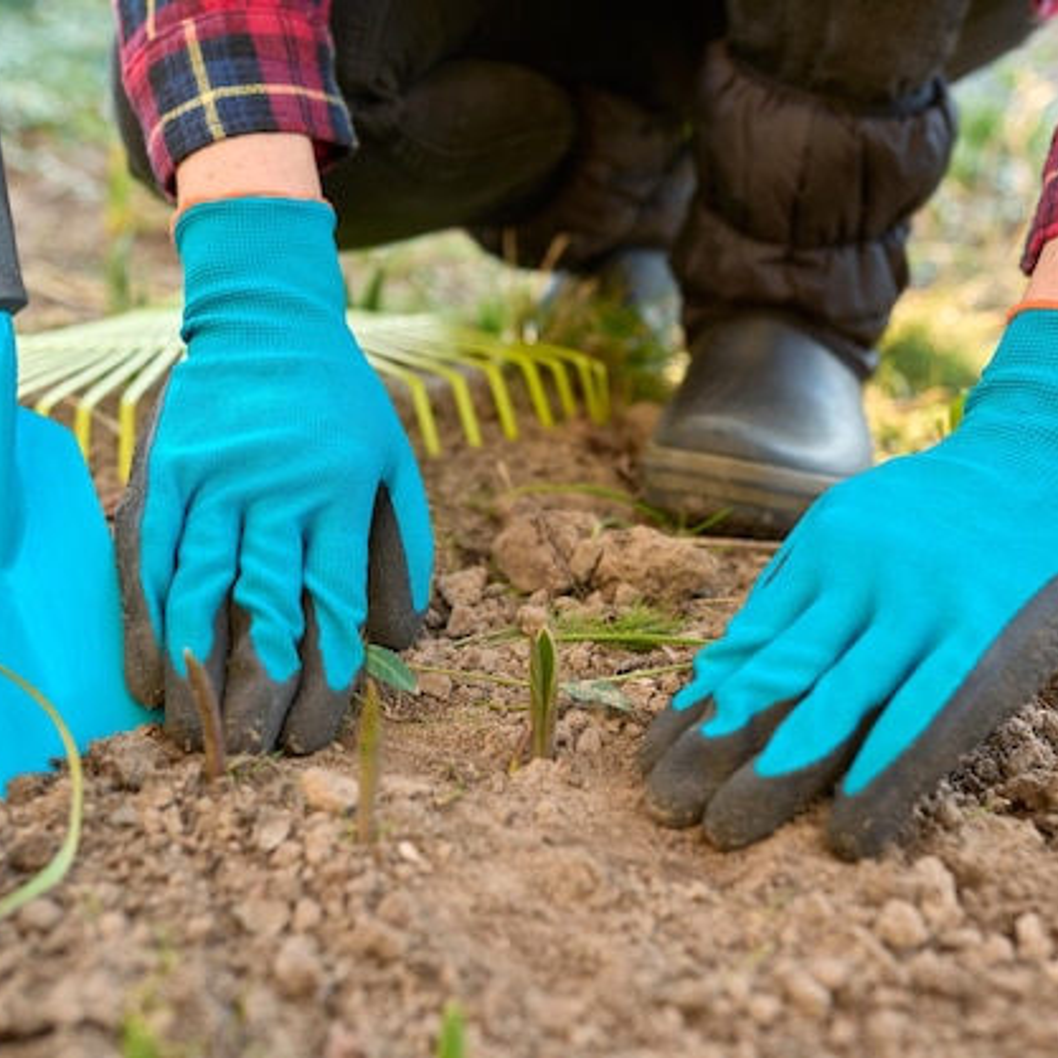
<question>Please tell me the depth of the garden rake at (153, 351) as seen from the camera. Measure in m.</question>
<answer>1.020 m</answer>
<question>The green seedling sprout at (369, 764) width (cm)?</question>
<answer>0.6 cm</answer>
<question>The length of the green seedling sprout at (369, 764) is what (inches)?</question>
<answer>2.0 in</answer>
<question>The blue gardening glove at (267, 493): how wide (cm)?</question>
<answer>11.0 cm</answer>
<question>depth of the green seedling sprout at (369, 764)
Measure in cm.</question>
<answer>65.9 cm</answer>
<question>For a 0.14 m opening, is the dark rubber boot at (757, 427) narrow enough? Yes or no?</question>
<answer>yes</answer>
